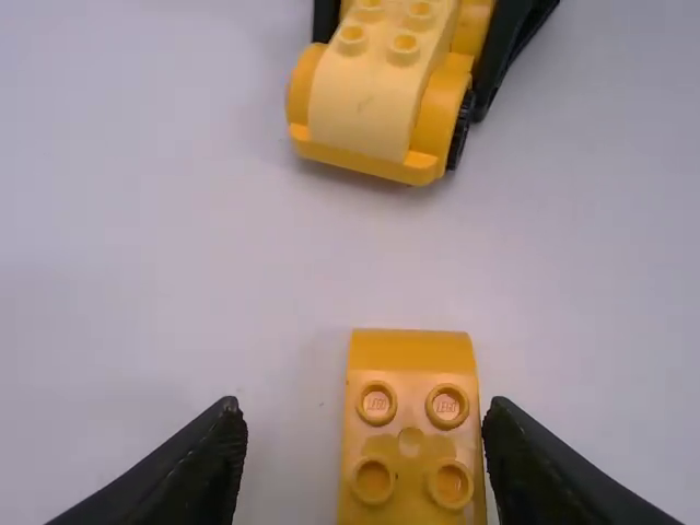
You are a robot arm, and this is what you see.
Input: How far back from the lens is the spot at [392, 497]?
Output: It's 3.5 inches away.
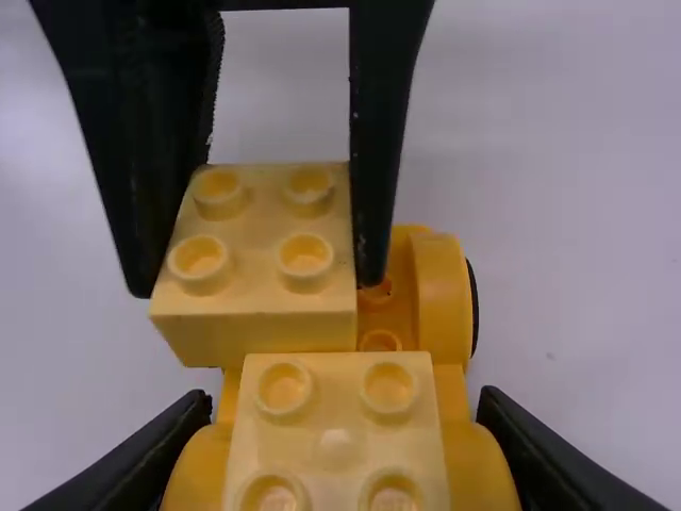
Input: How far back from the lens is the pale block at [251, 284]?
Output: It's 2.7 inches away.
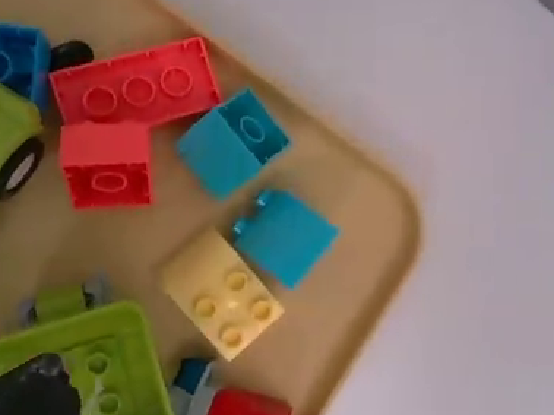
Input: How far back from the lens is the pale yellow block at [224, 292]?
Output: It's 9.6 inches away.
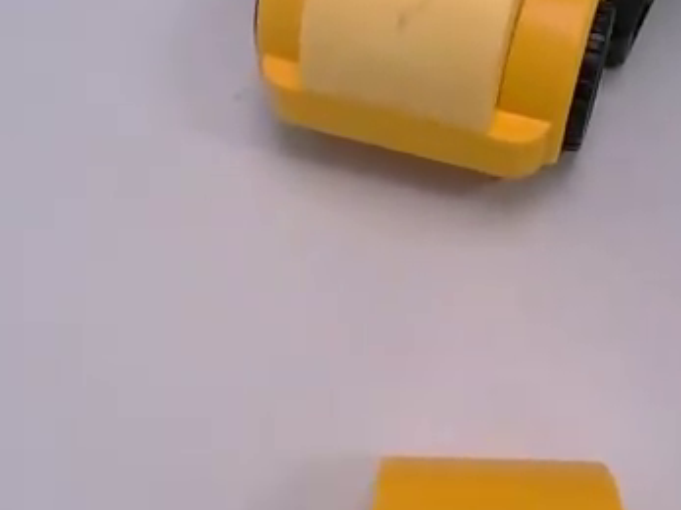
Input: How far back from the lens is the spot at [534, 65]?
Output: It's 4.7 inches away.
